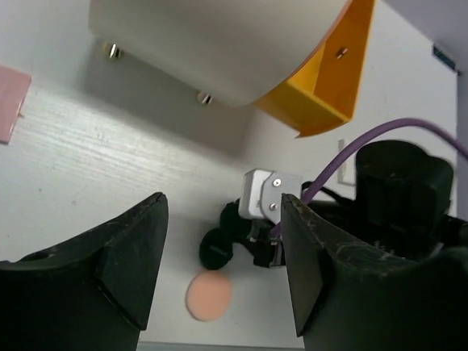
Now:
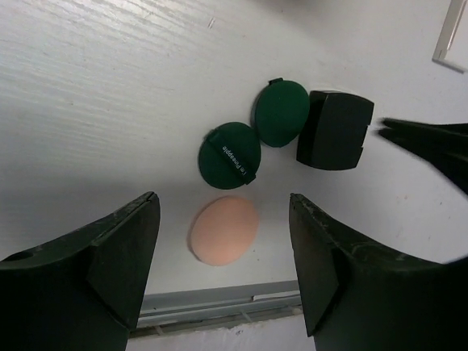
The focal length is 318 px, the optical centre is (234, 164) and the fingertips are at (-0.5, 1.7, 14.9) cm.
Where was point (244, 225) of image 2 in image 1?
[223, 292]
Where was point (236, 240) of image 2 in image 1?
[218, 303]
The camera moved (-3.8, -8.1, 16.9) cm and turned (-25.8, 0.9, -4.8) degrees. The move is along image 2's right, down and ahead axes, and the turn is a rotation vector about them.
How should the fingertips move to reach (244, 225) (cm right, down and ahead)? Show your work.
Match in image 1: (223, 292)
Lens distortion: small
Corrected for the turn = (223, 292) rotated by (25.8, -0.9, 4.8) degrees = (215, 141)
Shift in y = 141 - 225 = -84 px
Pixels from centre = 141 - 164 = -23 px
Depth = (focal length · move down - pixels from centre · move ahead) / shift = (318 · (-8.1) - (-23) · 16.9) / (-84) = (-2575.8 - (-388.7)) / (-84) = -2187.1 / (-84) = 26.0 cm
Right of the camera = (x - centre x) · depth / focal length = (244 - 234) · 26.0 / 318 = 0.8 cm
Down from the camera = (y - centre y) · depth / focal length = (225 - 164) · 26.0 / 318 = 5.0 cm
From the fingertips = (right, down, depth) - fingertips = (0.8, 5.0, 26.0) - (-0.5, 1.7, 14.9) = (1.3, 3.3, 11.1) cm
If I closed now, would that point be between the fingertips? no
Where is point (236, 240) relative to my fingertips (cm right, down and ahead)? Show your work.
Match in image 1: (218, 303)
Lens distortion: small
Corrected for the turn = (218, 303) rotated by (25.8, -0.9, 4.8) degrees = (210, 150)
Shift in y = 150 - 240 = -90 px
Pixels from centre = 150 - 164 = -14 px
Depth = (focal length · move down - pixels from centre · move ahead) / shift = (318 · (-8.1) - (-14) · 16.9) / (-90) = (-2575.8 - (-236.6)) / (-90) = -2339.2 / (-90) = 26.0 cm
Right of the camera = (x - centre x) · depth / focal length = (236 - 234) · 26.0 / 318 = 0.2 cm
Down from the camera = (y - centre y) · depth / focal length = (240 - 164) · 26.0 / 318 = 6.2 cm
From the fingertips = (right, down, depth) - fingertips = (0.2, 6.2, 26.0) - (-0.5, 1.7, 14.9) = (0.7, 4.5, 11.1) cm
If I closed now, would that point be between the fingertips? no
